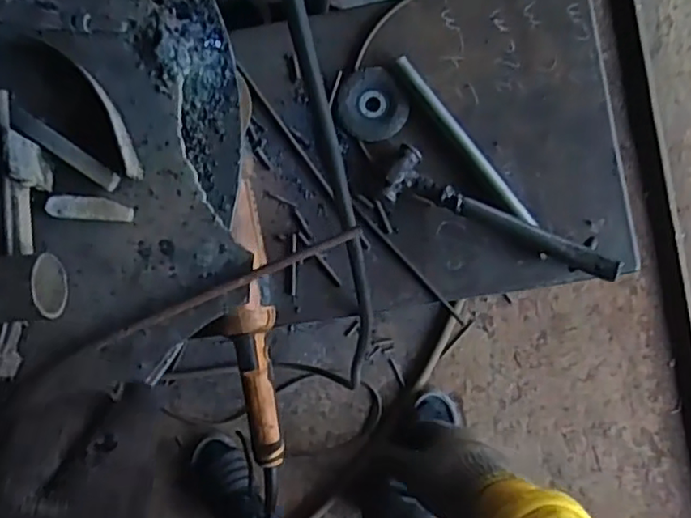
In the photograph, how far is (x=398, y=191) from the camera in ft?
2.06

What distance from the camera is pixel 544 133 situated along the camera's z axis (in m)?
0.65

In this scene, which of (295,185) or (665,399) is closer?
(295,185)

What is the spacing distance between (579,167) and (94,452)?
542 mm

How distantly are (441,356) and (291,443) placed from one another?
315mm

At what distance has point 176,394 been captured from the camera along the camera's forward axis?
115.6cm

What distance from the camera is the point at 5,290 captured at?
297 mm

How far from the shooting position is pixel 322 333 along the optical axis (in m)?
1.16

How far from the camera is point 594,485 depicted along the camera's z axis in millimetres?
1127

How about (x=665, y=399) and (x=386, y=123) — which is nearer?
(x=386, y=123)

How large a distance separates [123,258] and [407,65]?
413 mm

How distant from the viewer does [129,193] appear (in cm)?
34.1

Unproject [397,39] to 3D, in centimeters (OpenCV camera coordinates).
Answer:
(5.3, -22.6, 65.1)

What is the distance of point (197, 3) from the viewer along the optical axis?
1.217 ft

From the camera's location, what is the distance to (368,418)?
1.15 m

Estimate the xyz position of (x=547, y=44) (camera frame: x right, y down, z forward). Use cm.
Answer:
(20.2, -21.6, 64.1)

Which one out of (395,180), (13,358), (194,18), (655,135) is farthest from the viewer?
(655,135)

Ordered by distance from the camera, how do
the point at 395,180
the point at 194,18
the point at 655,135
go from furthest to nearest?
the point at 655,135 → the point at 395,180 → the point at 194,18

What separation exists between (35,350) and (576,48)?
1.844ft

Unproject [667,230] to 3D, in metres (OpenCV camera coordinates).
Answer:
(0.557, -0.050, 1.115)

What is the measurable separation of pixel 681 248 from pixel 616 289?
0.421 ft

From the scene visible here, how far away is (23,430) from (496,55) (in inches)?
22.11
